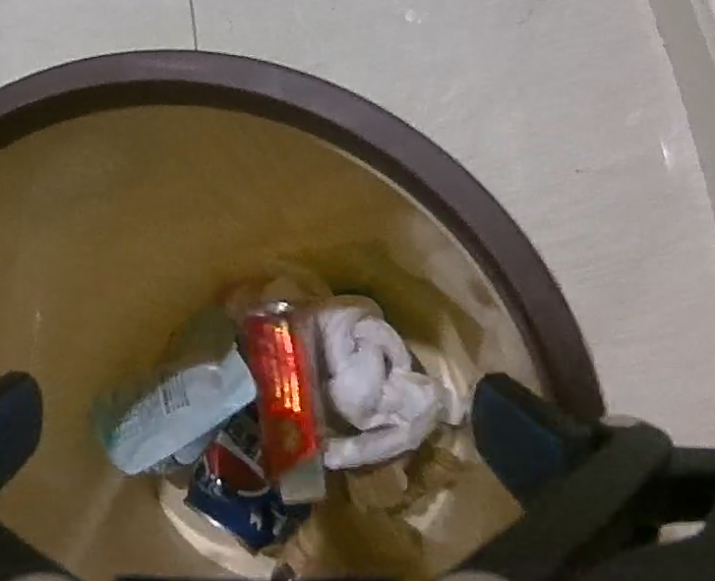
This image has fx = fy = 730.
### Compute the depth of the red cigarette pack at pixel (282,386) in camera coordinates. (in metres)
0.347 meters.

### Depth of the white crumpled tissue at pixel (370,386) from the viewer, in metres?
0.343 meters.

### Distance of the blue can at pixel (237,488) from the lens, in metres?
0.371 meters.

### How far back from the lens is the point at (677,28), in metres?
0.408 meters.

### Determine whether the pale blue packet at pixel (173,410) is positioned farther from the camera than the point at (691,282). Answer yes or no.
No.

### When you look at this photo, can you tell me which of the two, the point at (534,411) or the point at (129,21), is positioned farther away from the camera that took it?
The point at (129,21).

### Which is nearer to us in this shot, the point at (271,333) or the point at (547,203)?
The point at (271,333).

